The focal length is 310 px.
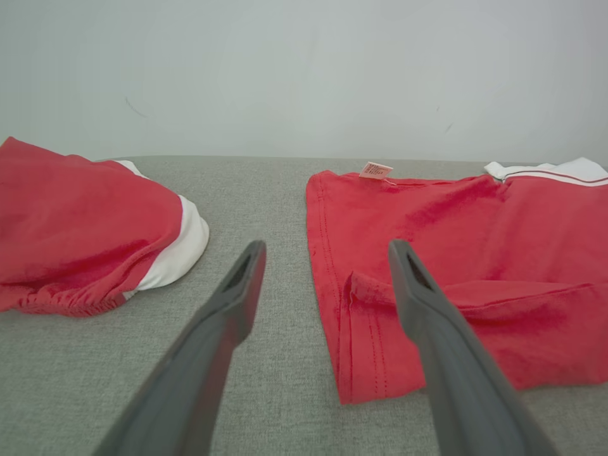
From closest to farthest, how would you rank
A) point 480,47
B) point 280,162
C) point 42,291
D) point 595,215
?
point 42,291, point 595,215, point 280,162, point 480,47

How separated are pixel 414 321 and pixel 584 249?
262mm

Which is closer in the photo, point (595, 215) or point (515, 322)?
point (515, 322)

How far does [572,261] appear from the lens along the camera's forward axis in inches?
9.20

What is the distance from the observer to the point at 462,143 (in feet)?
1.890

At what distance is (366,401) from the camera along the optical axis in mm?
163

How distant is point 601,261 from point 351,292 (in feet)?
0.714

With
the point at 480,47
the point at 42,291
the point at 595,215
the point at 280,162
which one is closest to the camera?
the point at 42,291

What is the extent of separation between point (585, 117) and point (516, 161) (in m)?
0.146

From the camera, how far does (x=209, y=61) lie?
49.4 cm

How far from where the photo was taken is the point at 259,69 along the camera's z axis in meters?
0.502

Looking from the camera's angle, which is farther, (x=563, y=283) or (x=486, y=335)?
(x=563, y=283)

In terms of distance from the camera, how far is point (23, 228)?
8.81 inches

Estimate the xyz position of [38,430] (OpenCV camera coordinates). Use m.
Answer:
(-0.135, 0.104, 0.160)

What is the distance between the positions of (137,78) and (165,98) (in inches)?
1.95

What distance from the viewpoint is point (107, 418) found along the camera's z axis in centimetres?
16.4

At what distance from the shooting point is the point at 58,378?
18.0cm

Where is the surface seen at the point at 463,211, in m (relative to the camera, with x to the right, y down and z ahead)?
(0.152, -0.015, 0.286)

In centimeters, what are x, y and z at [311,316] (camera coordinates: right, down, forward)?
(0.5, 5.8, 20.6)

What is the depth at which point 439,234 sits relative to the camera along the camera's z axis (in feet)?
0.862

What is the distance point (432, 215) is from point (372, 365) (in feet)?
0.531

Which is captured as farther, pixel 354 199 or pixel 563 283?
pixel 354 199

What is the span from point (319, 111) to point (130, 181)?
363mm
